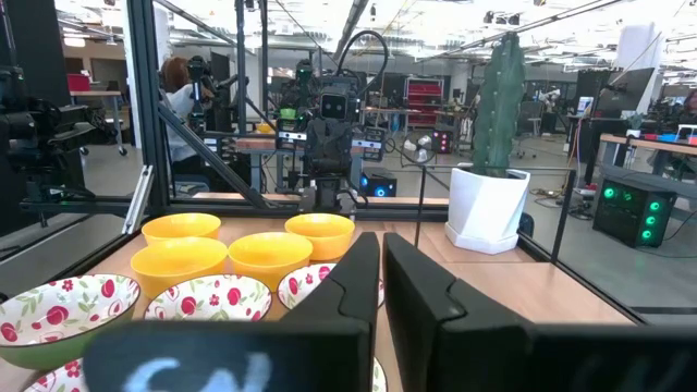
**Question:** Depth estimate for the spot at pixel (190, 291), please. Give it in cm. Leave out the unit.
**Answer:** 44.2

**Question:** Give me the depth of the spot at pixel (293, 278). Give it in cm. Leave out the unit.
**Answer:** 48.1

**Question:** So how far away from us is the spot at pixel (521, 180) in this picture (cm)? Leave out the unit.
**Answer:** 61.7

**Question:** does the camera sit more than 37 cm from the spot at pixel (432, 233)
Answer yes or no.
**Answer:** yes

